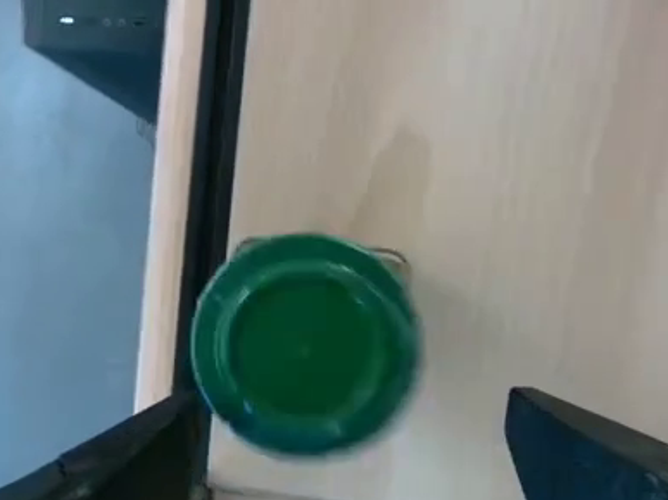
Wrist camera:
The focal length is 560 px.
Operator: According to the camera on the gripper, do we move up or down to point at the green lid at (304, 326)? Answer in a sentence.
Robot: Shift up, then it points at the green lid at (304, 326).
